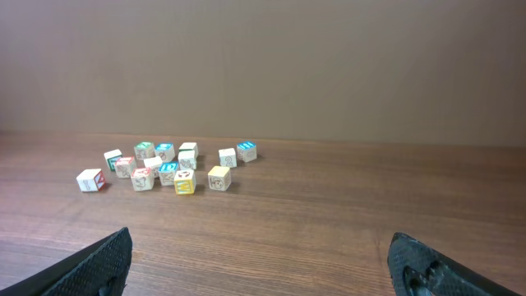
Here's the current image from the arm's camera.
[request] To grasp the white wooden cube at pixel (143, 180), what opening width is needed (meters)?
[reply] 0.038 m.
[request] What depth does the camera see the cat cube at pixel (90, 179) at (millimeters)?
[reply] 462 mm.
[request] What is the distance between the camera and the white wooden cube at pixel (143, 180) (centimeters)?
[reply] 46.3 cm.
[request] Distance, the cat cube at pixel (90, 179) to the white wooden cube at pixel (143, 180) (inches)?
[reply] 3.6 in.
